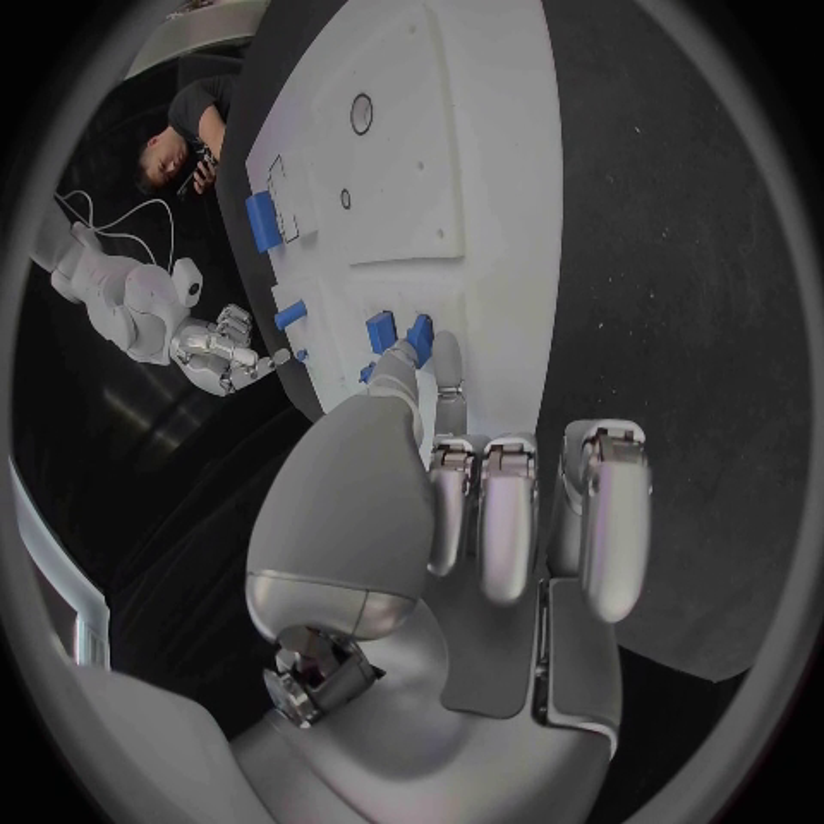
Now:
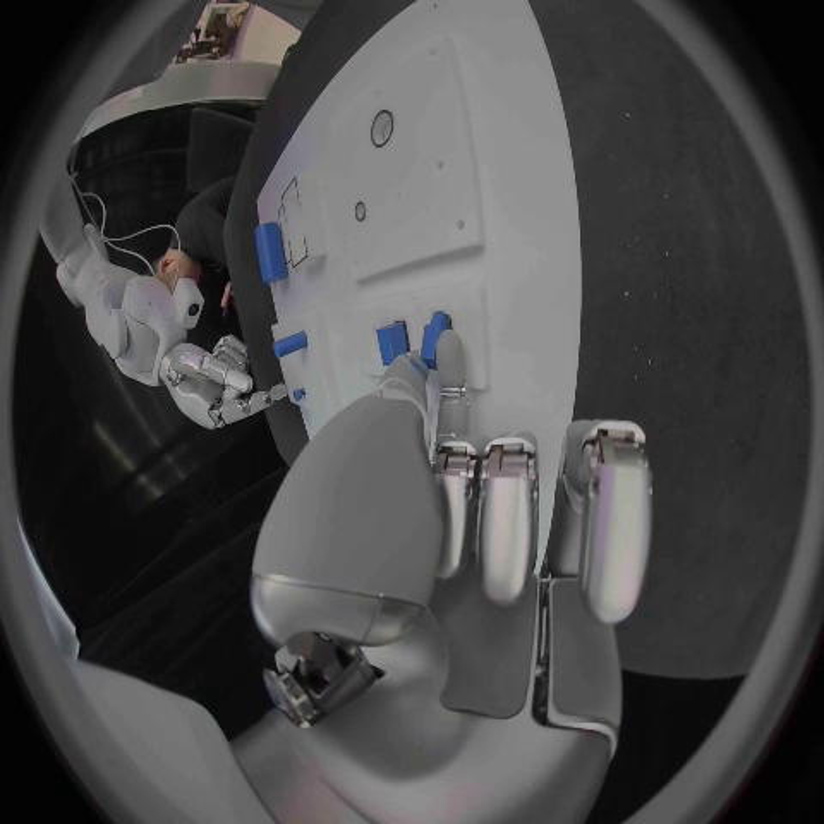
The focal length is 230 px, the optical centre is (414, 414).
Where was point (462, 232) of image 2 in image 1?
[442, 242]
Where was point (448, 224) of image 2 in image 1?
[429, 230]
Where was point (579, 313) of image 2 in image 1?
[551, 333]
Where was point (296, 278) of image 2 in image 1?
[291, 249]
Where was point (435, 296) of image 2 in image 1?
[419, 294]
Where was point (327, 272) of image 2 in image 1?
[320, 247]
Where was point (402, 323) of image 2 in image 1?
[390, 314]
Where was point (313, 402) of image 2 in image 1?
[316, 362]
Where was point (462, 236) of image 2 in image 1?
[442, 245]
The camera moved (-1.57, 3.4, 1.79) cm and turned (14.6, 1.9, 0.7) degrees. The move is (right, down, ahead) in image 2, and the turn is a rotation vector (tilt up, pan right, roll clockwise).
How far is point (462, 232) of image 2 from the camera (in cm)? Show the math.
In image 1: (442, 242)
Lens distortion: too large to triangulate
Depth by eye ~ 10.7 cm
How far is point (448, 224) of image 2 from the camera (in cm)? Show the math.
In image 1: (429, 230)
Lens distortion: too large to triangulate
Depth by eye ~ 11.0 cm
